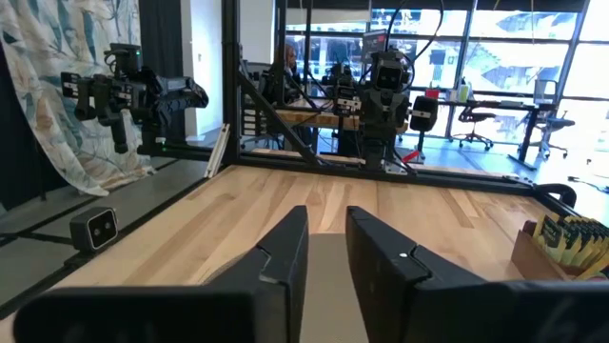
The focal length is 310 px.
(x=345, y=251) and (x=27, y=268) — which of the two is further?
(x=27, y=268)

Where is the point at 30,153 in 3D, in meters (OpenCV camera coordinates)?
(-2.006, -0.127, 2.270)

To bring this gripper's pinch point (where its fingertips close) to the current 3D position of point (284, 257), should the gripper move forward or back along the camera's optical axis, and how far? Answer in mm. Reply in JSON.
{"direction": "back", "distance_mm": 41}

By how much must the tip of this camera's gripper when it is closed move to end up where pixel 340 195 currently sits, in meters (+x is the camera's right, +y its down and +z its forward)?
(0.069, 0.033, 0.539)

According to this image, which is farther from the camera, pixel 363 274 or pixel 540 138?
pixel 540 138

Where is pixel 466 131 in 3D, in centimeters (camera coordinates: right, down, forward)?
(222.4, -54.1, 416.6)

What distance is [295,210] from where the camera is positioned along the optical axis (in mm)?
102

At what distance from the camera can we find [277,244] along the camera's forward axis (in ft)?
0.246

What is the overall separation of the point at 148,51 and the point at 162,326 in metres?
3.536

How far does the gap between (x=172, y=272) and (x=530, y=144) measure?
4763mm

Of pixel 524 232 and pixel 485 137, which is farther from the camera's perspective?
pixel 485 137

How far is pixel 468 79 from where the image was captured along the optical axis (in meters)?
4.056

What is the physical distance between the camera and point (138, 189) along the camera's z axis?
9.148ft

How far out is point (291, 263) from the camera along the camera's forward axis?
66 mm

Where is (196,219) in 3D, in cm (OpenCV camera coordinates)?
(-17.7, 8.1, 51.9)

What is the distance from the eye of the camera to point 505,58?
3.901m

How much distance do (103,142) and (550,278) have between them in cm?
305.8

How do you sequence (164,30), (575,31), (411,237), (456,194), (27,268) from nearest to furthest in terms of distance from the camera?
(411,237), (456,194), (27,268), (164,30), (575,31)

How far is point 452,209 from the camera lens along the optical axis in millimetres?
611

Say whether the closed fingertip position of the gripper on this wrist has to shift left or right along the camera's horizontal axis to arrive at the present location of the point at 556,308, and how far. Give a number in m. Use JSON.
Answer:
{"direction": "right", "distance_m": 0.018}

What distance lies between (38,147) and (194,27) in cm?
203.5

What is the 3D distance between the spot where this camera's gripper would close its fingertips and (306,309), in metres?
0.260

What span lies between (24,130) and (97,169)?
1.888ft

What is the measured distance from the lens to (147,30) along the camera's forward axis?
9.742 feet

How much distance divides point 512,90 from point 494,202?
13.701ft

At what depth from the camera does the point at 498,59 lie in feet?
12.877

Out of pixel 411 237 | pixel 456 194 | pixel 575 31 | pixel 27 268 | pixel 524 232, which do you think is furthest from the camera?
pixel 575 31
